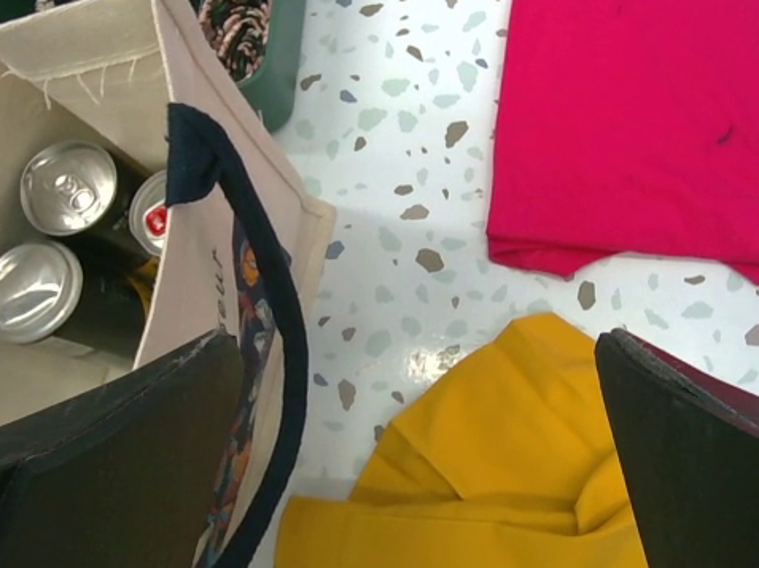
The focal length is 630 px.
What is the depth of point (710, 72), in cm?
45.7
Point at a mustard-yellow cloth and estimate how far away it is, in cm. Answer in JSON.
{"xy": [484, 529], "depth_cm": 35.7}
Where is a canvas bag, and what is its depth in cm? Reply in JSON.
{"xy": [120, 53], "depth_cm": 24.5}
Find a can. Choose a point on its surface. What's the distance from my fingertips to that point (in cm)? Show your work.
Where the fingertips would meet: pixel (415, 344), depth ≈ 14.9 cm
Can: pixel (64, 299), depth ≈ 31.2 cm
Forward = object depth − fingertip depth = 31.2 − 14.9 = 16.3 cm
Right of the fingertips ≈ -17.8 cm
Down from the fingertips ≈ -0.2 cm
Distance = √(forward² + right² + down²) = √(16.3² + (-17.8)² + (-0.2)²) = 24.1 cm
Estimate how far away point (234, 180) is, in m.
0.228
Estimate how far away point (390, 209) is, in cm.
46.6
